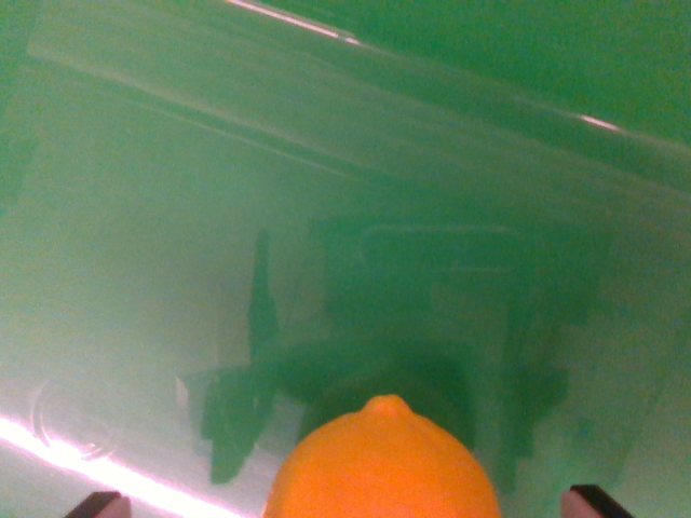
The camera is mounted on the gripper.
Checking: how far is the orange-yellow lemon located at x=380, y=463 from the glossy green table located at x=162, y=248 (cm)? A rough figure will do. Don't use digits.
Eight centimetres.
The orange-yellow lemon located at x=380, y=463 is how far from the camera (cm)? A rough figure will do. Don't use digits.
Thirteen centimetres.
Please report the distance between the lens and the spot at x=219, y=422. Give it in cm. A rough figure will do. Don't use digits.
Seventeen centimetres.
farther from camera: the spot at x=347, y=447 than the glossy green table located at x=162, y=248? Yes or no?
No.
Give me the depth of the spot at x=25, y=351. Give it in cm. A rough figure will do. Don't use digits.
Seventeen centimetres.
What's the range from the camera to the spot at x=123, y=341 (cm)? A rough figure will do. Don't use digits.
Seventeen centimetres.
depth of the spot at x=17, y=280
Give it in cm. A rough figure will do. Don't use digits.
Seventeen centimetres.
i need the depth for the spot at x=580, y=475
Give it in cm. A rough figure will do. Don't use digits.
Seventeen centimetres.
